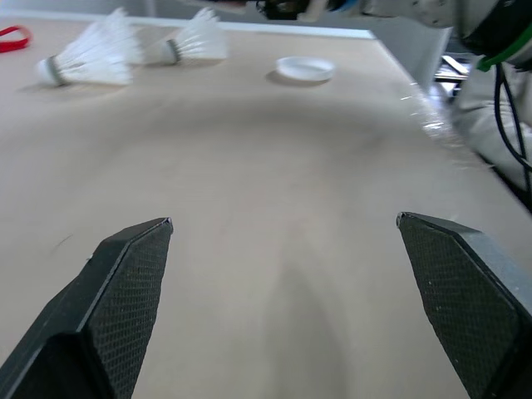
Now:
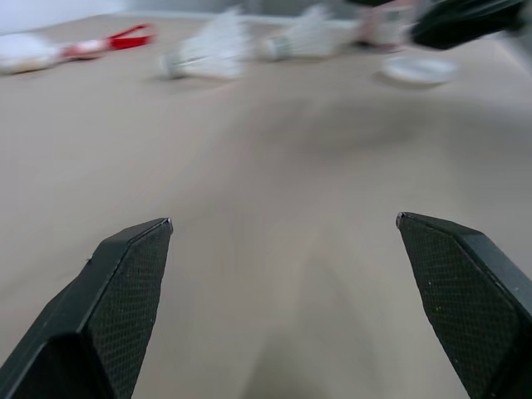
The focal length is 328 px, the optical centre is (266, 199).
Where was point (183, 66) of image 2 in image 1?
[66, 72]
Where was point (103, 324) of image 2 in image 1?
on the gripper
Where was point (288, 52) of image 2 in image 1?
[182, 55]
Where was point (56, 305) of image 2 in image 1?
on the gripper
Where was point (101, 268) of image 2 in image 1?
on the gripper
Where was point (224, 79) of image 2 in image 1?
[115, 85]
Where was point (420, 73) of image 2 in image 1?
[307, 72]
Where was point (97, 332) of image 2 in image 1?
on the gripper
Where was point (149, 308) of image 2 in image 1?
on the gripper
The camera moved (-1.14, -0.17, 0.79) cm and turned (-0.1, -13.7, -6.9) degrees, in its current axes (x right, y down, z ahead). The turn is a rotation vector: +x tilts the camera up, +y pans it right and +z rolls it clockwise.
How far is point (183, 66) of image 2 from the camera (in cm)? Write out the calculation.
Same point in image 1: (66, 72)
Lens distortion: small
Corrected for the turn = (66, 72) rotated by (0.1, 13.7, 6.9) degrees = (176, 68)
Parallax in x = 176 - 183 = -7 px, too small to triangulate
Depth: about 33.8 cm
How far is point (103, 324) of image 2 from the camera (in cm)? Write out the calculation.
Same point in image 1: it moves with the camera, so can't triangulate
Depth: about 6.0 cm
